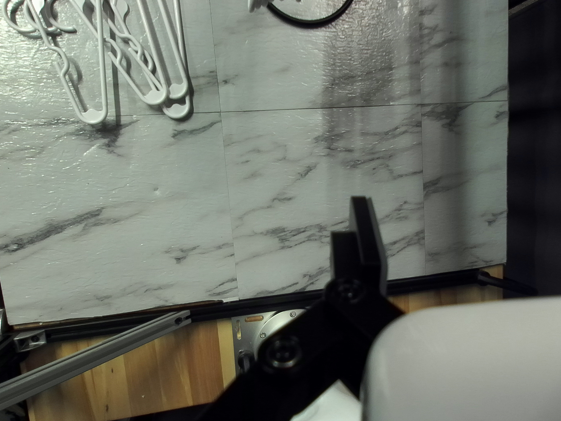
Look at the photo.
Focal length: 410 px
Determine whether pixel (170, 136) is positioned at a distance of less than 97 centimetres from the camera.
Yes
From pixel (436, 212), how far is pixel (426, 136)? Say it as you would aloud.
Thirteen centimetres
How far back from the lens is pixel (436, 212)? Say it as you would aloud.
Sixty-seven centimetres
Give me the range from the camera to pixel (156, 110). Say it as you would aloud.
Fifty-nine centimetres
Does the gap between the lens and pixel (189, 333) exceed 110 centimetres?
No
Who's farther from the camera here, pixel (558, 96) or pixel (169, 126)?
Pixel (558, 96)
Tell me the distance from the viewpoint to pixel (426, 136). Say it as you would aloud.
Sixty-five centimetres
